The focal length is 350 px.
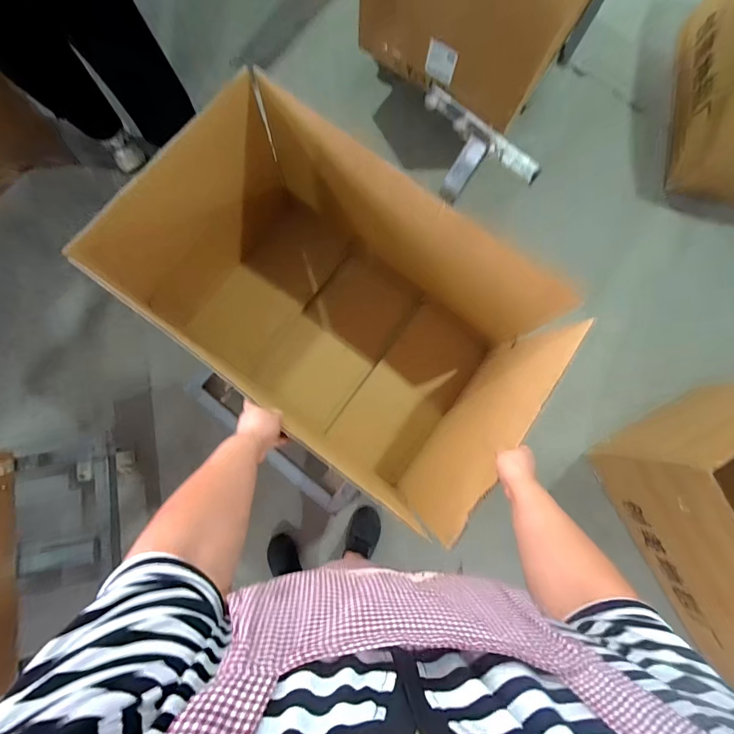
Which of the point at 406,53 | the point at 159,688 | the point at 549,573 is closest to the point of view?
the point at 159,688

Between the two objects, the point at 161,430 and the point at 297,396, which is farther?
the point at 161,430

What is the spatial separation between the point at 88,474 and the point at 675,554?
184.8cm

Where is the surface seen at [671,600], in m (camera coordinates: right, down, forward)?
(1.043, 0.799, 1.213)

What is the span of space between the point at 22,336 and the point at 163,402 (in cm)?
54.7

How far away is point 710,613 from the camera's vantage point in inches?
42.92

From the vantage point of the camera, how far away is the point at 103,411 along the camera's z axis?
1282 mm

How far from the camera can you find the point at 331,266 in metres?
1.15

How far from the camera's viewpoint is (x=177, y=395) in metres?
1.31

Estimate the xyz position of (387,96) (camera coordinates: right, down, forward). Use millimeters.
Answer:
(85, -1152, 1510)

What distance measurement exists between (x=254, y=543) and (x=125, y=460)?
52.6 centimetres

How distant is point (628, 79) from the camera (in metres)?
1.62

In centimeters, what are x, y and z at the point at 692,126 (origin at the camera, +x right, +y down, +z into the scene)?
(138.1, -102.0, 150.6)

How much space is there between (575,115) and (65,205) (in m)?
2.16

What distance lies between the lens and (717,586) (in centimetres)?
101.2

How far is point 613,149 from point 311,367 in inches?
66.54

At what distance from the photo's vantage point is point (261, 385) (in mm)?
1035

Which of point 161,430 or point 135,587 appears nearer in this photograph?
point 135,587

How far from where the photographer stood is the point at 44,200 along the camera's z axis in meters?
1.29

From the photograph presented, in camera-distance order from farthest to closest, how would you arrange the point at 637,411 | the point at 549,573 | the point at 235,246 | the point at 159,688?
the point at 637,411, the point at 235,246, the point at 549,573, the point at 159,688

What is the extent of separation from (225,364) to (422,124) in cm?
134.2

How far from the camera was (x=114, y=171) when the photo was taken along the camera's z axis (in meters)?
1.37

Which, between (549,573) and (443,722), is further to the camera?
(549,573)
